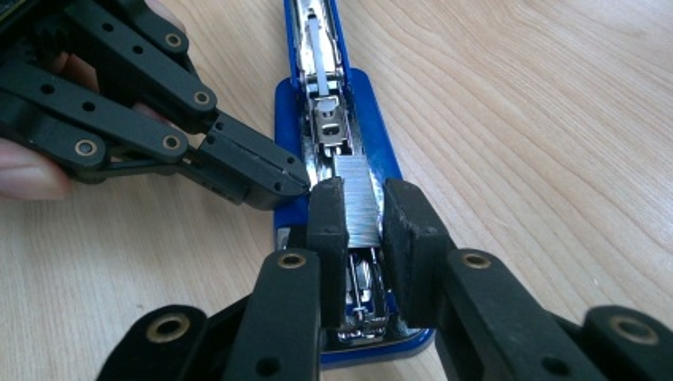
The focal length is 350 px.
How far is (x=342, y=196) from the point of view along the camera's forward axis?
8.6cm

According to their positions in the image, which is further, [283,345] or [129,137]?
[129,137]

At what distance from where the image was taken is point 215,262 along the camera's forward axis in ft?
0.473

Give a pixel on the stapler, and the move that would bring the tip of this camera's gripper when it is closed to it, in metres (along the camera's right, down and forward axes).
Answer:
[289,111], offset (-0.031, -0.044, 0.053)

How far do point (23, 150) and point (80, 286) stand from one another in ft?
0.253

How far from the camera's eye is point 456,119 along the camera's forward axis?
171 millimetres

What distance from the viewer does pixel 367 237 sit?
0.095m

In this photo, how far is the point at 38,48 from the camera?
101 millimetres

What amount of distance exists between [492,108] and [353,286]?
126 millimetres

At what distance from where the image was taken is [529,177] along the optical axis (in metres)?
0.154

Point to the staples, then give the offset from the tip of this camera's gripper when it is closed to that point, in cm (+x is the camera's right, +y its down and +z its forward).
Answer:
(357, 197), offset (-0.2, -0.4, -1.3)

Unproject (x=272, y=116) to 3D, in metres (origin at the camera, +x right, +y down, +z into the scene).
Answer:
(-0.033, -0.038, 0.179)

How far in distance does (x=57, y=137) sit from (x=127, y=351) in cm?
7.0

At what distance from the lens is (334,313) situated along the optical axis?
7.5cm

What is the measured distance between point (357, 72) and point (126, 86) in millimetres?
103

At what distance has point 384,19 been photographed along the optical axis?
0.210 metres

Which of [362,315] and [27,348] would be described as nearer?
[362,315]

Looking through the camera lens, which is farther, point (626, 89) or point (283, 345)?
point (626, 89)

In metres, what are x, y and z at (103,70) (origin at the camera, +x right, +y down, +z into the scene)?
(-0.077, -0.040, 0.114)
